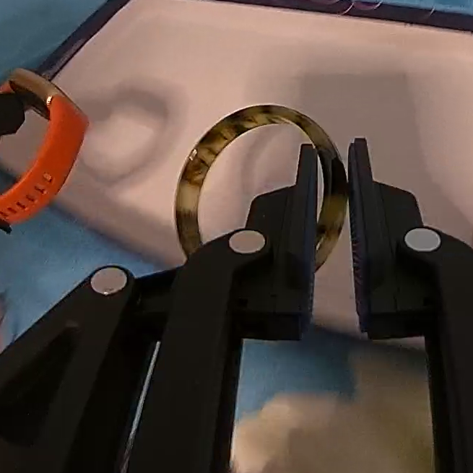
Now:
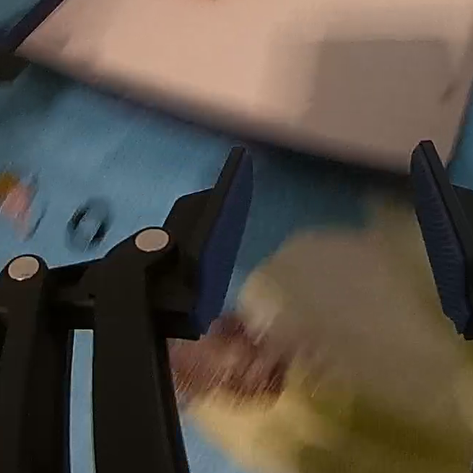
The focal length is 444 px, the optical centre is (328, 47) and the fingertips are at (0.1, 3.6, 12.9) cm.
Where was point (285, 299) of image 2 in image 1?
[268, 457]
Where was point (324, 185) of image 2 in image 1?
[310, 349]
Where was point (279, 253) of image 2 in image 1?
[264, 412]
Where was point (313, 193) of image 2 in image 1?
[298, 357]
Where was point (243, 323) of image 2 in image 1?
out of view
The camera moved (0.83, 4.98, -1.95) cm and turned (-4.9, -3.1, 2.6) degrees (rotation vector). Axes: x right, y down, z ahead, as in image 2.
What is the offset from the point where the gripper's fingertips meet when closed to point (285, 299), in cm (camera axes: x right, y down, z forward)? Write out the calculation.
Match in image 1: (268, 457)
Lens distortion: too large to triangulate
Estimated depth ≈ 14.6 cm
Right of the camera ≈ -1.6 cm
Down from the camera ≈ 9.4 cm
From the fingertips = (right, down, depth) − fingertips = (-1.6, 9.4, 14.6) − (0.1, 3.6, 12.9) = (-1.7, 5.8, 1.7) cm
Would the fingertips close on that exact spot? no
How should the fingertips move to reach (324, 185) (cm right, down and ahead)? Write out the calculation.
Match in image 1: (310, 349)
Lens distortion: too large to triangulate
Estimated depth ≈ 17.9 cm
Right of the camera = (x − centre x) × depth ÷ focal length = (324 − 328) × 17.9 ÷ 444 = -0.2 cm
Down from the camera = (y − centre y) × depth ÷ focal length = (185 − 47) × 17.9 ÷ 444 = 5.6 cm
From the fingertips = (right, down, depth) − fingertips = (-0.2, 5.6, 17.9) − (0.1, 3.6, 12.9) = (-0.3, 2.0, 5.0) cm
Would the fingertips close on that exact spot? no
